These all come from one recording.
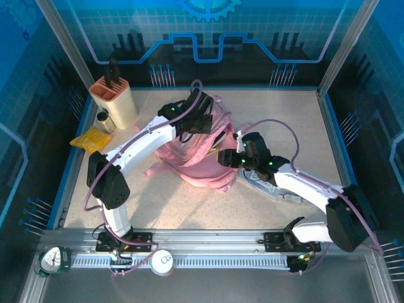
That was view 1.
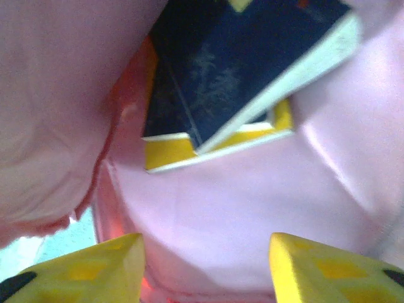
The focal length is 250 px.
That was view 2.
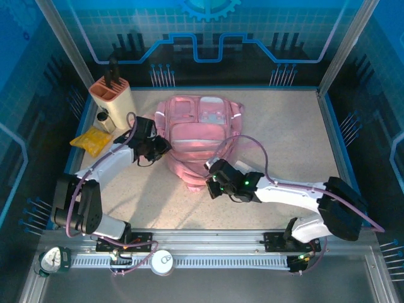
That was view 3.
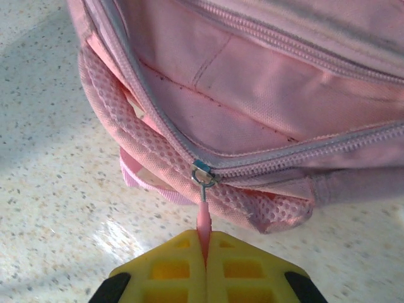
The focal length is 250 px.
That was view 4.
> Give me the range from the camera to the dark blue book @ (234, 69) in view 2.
The z-distance from the camera to the dark blue book @ (234, 69) in view 2 is 18.5 cm.
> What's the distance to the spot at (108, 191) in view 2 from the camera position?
The camera sees the spot at (108, 191) in view 2 at a depth of 26.0 cm.
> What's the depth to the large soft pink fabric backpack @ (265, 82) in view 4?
The large soft pink fabric backpack @ (265, 82) in view 4 lies at roughly 11.5 cm from the camera.
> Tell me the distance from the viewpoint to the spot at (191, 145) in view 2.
Relative to the camera, the spot at (191, 145) in view 2 sits at a depth of 22.2 cm.
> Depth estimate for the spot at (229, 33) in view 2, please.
Along the camera's viewing axis, the spot at (229, 33) in view 2 is 19.4 cm out.
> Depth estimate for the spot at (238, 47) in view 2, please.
The camera sees the spot at (238, 47) in view 2 at a depth of 18.5 cm.
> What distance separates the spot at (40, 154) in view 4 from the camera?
The distance from the camera to the spot at (40, 154) in view 4 is 20.4 cm.
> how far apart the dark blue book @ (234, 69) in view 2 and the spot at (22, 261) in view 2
The spot at (22, 261) in view 2 lies at a distance from the dark blue book @ (234, 69) in view 2 of about 43.0 cm.
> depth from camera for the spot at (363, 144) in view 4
The distance from the camera to the spot at (363, 144) in view 4 is 10.2 cm.
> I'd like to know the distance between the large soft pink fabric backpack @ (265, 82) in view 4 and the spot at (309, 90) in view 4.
The 3D distance between the large soft pink fabric backpack @ (265, 82) in view 4 and the spot at (309, 90) in view 4 comes to 2.1 cm.
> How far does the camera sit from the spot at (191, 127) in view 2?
Seen from the camera, the spot at (191, 127) in view 2 lies at a depth of 20.6 cm.
